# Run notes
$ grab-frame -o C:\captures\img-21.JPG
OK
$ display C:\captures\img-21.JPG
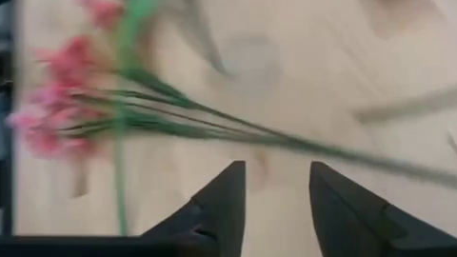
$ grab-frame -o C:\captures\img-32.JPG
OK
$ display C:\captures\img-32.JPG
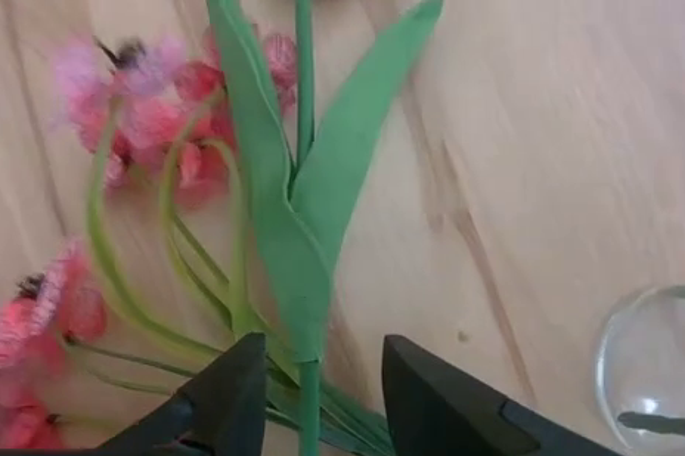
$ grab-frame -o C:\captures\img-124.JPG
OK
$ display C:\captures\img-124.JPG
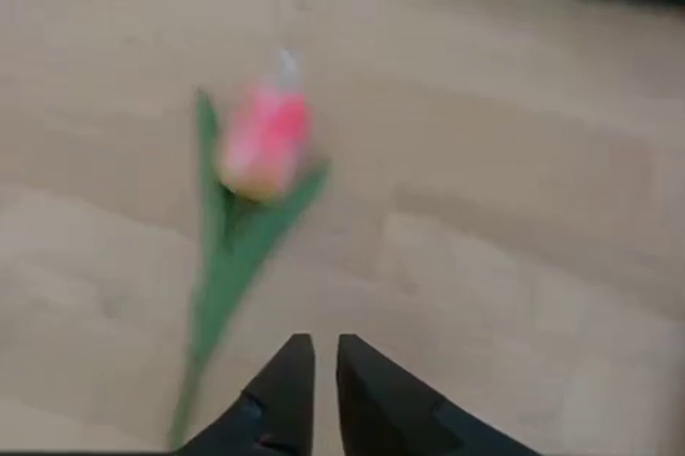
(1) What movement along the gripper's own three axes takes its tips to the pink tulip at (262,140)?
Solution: To get to the pink tulip at (262,140): 1.8 centimeters left, 3.7 centimeters up and 9.1 centimeters forward.
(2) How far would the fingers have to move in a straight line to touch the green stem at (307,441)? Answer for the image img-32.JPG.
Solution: It measures 2.6 centimeters.
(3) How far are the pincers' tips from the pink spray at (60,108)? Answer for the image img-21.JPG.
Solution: Around 27.5 centimeters, I'd say.
